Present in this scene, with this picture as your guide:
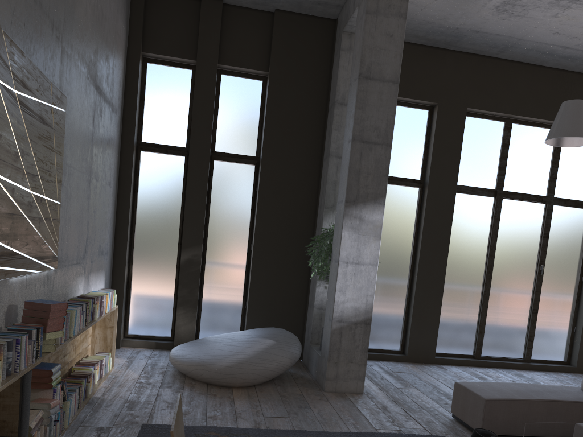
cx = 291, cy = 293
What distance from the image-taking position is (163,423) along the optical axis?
4612 mm

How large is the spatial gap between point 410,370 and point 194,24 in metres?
6.07

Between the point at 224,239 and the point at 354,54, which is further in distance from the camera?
the point at 224,239

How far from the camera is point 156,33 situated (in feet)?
23.3

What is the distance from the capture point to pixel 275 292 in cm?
764

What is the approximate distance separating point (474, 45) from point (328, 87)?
96.2 inches

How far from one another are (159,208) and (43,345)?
4.32 meters

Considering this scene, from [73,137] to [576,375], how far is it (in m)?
8.66

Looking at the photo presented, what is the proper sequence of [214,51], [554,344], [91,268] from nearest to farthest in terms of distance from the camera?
1. [91,268]
2. [214,51]
3. [554,344]

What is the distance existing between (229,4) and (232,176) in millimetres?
2409

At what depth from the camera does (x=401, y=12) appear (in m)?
5.82

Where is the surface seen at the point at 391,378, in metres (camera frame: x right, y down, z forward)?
(1.45, 1.22, 7.18)

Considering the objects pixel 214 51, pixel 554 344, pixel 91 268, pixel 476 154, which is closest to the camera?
pixel 91 268

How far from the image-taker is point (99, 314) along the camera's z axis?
17.4 ft

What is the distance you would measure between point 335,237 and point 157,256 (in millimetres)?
2913

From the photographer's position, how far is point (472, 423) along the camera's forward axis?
5165 millimetres

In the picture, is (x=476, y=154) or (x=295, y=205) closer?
(x=295, y=205)

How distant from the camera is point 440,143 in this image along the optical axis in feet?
26.6

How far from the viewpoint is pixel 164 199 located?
7547 mm

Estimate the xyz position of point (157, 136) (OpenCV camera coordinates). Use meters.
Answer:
(-1.99, -2.34, 7.44)

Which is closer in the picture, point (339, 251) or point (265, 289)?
point (339, 251)

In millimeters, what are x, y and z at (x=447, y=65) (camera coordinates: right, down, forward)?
(2497, -3657, 8005)

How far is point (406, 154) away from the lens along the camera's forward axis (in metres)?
8.26
